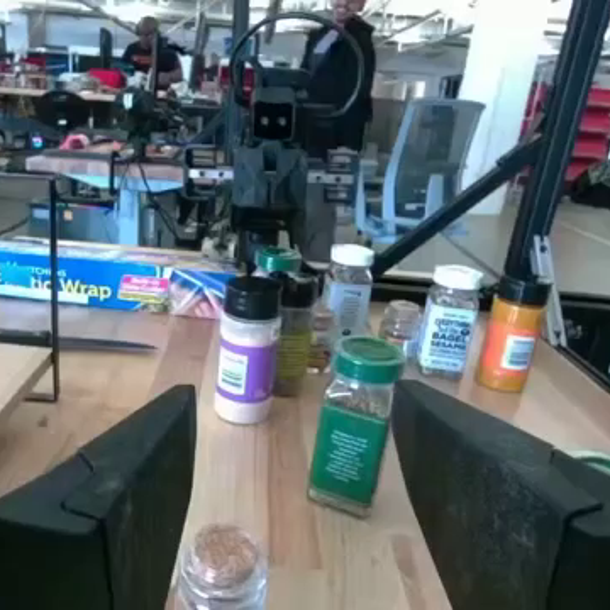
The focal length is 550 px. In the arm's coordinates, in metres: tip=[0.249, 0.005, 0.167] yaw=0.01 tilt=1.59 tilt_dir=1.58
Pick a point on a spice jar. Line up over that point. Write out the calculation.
Spice jar: pixel (354, 417)
Going straight down, the gripper lands: below the image
Error right in the image: about 0.065 m
Error up in the image: about 0.188 m
Image right, in the arm's axes = (cos(yaw), sin(yaw)) = (cos(0.01), sin(0.01)) = (1.000, 0.010)
Image up, in the arm's axes = (-sin(yaw), cos(yaw)) = (-0.010, 1.000)
Move = error right * image right + error up * image up = 0.065 * (1.000, 0.010) + 0.188 * (-0.010, 1.000) = (0.063, 0.189) m
Target = tip + move = (0.249, 0.005) + (0.063, 0.189) = (0.312, 0.194) m
Length of the move = sqrt(0.063^2 + 0.189^2) = 0.199 m
Lined up before moving (within 0.02 m)? 0.199 >= 0.02, so no
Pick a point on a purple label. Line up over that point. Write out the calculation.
Purple label: pixel (244, 363)
Going straight down, the gripper lands: below the image
Error right in the image: about 0.001 m
Error up in the image: about 0.285 m
Image right, in the arm's axes = (cos(yaw), sin(yaw)) = (cos(0.01), sin(0.01)) = (1.000, 0.010)
Image up, in the arm's axes = (-sin(yaw), cos(yaw)) = (-0.010, 1.000)
Move = error right * image right + error up * image up = 0.001 * (1.000, 0.010) + 0.285 * (-0.010, 1.000) = (-0.002, 0.285) m
Target = tip + move = (0.249, 0.005) + (-0.002, 0.285) = (0.247, 0.290) m
Length of the move = sqrt((-0.002)^2 + 0.285^2) = 0.285 m
Lined up before moving (within 0.02 m)? 0.285 >= 0.02, so no
